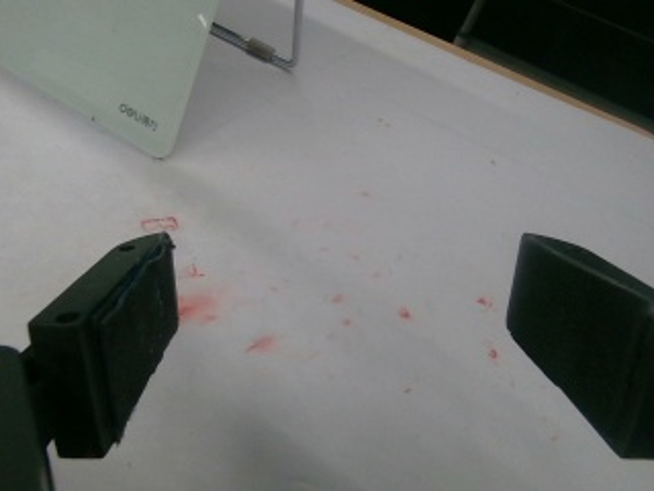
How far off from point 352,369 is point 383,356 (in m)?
0.014

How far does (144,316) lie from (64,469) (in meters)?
0.062

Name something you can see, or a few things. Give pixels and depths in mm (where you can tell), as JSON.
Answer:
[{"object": "wire stand", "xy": [262, 48]}, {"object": "pale green board", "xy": [80, 62], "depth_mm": 201}, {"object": "white table", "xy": [446, 185], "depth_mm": 253}]

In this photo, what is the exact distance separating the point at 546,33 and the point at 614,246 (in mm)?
1433

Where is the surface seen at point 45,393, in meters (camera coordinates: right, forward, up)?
(-0.041, 0.063, -0.022)

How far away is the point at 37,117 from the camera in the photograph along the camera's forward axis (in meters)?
0.200

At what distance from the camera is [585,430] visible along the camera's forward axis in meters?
0.163

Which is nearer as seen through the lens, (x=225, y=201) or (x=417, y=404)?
(x=417, y=404)

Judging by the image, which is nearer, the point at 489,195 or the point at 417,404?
the point at 417,404

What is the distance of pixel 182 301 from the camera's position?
15.2 cm

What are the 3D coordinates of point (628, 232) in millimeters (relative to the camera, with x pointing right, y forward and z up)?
(180, 272, 8)

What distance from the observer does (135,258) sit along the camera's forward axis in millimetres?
83

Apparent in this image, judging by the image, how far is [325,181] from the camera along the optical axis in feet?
0.738

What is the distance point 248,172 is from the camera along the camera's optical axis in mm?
212

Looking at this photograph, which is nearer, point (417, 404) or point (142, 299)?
point (142, 299)

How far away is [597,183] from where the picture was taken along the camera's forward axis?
12.10 inches

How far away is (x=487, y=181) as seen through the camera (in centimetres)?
26.9

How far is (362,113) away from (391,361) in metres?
0.178
